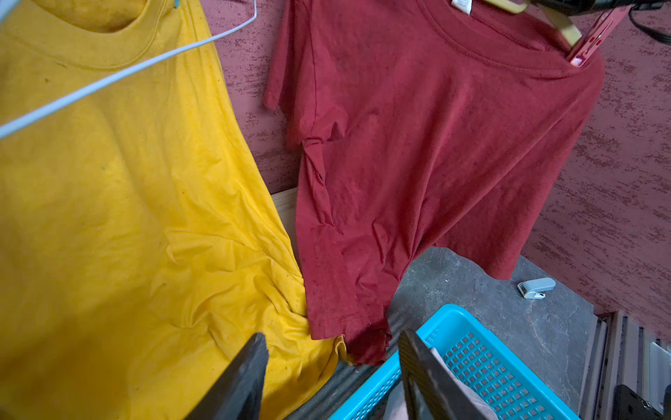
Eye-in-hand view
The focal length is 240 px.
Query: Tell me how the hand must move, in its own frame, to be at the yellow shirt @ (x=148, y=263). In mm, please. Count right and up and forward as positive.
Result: -195, -72, 135
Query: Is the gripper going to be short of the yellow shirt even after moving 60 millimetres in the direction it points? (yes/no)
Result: yes
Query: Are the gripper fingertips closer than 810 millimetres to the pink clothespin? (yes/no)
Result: yes
